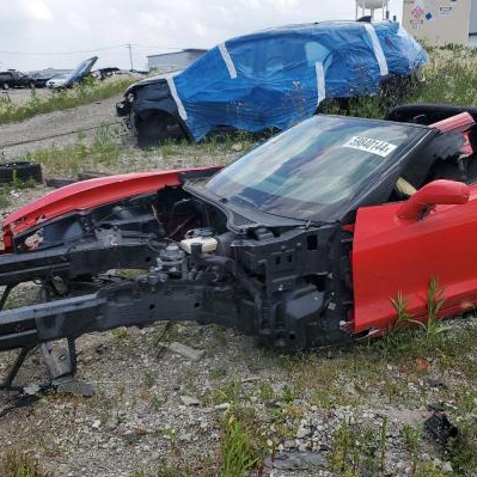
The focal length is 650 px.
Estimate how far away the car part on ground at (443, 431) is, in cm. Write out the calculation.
Endpoints: (431, 413), (455, 440)
Physical size: about 16.6 cm
Size in the image = sqrt((455 - 431)^2 + (440 - 413)^2) = 36 px
Distance from the camera = focal length * physical size / size in the image = 650 * 16.6 / 36 = 299.7 cm
